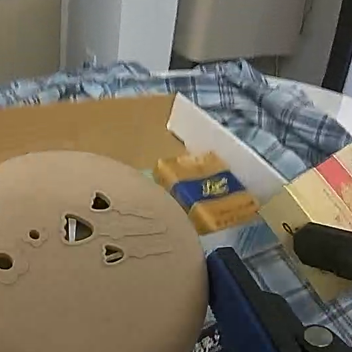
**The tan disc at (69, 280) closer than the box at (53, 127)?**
yes

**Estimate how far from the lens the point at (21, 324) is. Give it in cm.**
It's 8.4cm away.

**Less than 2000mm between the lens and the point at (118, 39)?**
yes

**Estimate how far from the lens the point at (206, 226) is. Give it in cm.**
27.0cm or so.

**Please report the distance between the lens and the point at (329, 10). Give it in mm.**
Somewhere near 1931mm.

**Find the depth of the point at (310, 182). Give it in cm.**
Maybe 19.1cm.

